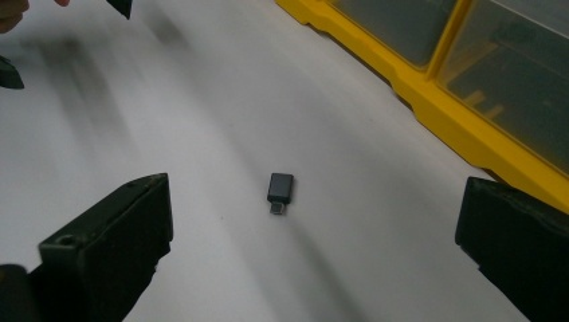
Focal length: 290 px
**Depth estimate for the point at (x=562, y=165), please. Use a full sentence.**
The point at (x=562, y=165) lies at roughly 155 millimetres from the camera.

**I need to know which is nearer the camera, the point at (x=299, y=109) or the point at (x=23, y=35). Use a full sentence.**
Looking at the point at (x=299, y=109) and the point at (x=23, y=35), the camera sits closer to the point at (x=299, y=109).

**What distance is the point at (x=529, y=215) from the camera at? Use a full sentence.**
The point at (x=529, y=215) lies at roughly 67 millimetres from the camera.

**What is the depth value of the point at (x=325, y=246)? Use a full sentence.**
The distance from the camera to the point at (x=325, y=246) is 173 millimetres.

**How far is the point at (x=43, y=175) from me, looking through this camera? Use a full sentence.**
From the viewpoint of this photo, the point at (x=43, y=175) is 214 millimetres away.

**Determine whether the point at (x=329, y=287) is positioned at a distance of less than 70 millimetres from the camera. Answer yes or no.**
No

